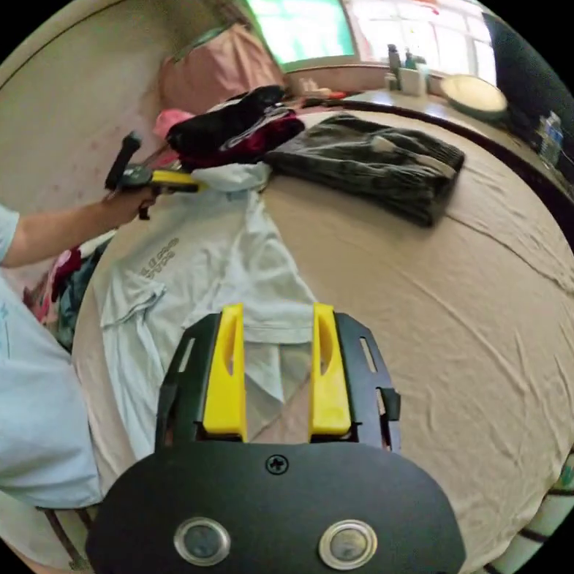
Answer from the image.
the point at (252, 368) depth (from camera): 8.5 inches.
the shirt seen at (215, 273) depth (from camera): 12.1 inches.
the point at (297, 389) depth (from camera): 7.7 inches.
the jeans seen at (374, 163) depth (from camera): 11.0 inches.
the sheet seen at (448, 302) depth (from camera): 8.0 inches.
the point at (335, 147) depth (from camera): 13.2 inches.
